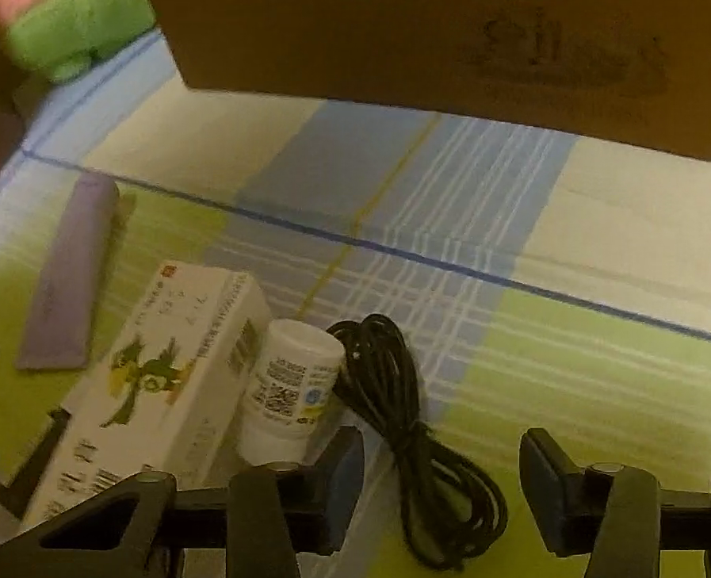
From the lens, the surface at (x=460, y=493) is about 18 centimeters away.
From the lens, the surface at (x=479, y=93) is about 29 centimeters away.
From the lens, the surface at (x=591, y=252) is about 24 centimeters away.
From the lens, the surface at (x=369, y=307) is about 25 centimeters away.
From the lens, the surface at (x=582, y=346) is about 21 centimeters away.
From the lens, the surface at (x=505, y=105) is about 29 centimeters away.
